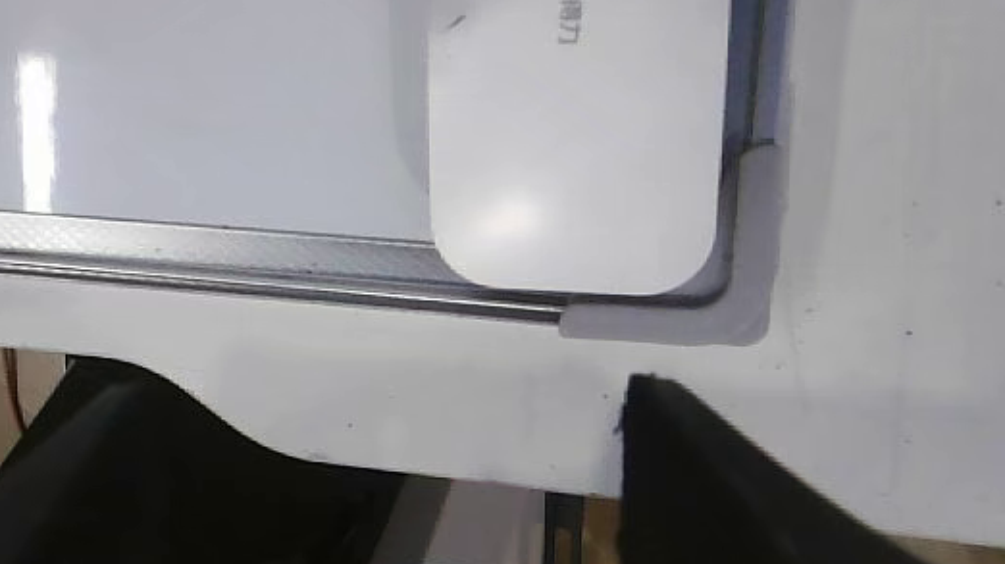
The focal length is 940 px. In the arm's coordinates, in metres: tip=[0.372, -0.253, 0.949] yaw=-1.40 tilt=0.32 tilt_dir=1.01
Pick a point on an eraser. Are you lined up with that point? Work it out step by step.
Eraser: pixel (580, 49)
Going straight down, the gripper lands at: (478, 267)
Gap right in the picture ≈ 0.020 m
Gap up in the picture ≈ 0.048 m
Picture right, in the arm's axes = (cos(yaw), sin(yaw)) = (cos(-1.40), sin(-1.40)) = (0.170, -0.985)
Picture up, in the arm's axes = (-sin(yaw), cos(yaw)) = (0.985, 0.170)
Move = gap right × picture right + gap up × picture up = 0.020 × (0.170, -0.985) + 0.048 × (0.985, 0.170) = (0.051, -0.012) m
Target = tip + move = (0.372, -0.253) + (0.051, -0.012) = (0.423, -0.265) m
Length of the move = √(0.051² + (-0.012)²) = 0.052 m
Lined up (within 0.02 m)? 0.052 ≥ 0.02, so no
